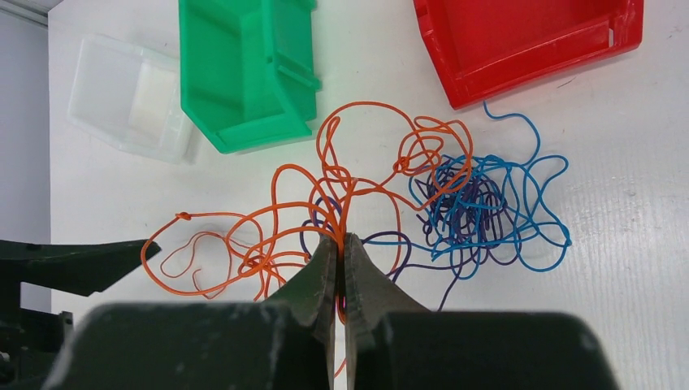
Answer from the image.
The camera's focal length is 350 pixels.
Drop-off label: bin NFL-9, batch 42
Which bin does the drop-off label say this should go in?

The label says it should go in bin NFL-9.

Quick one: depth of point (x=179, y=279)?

463 millimeters

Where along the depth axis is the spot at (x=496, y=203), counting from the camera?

279 millimeters

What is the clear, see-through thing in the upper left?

It is an empty translucent plastic container.

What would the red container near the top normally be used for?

Holding or sorting small items

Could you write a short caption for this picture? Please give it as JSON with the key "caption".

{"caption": "A robot gripper pulling at tangled cords on a white table"}

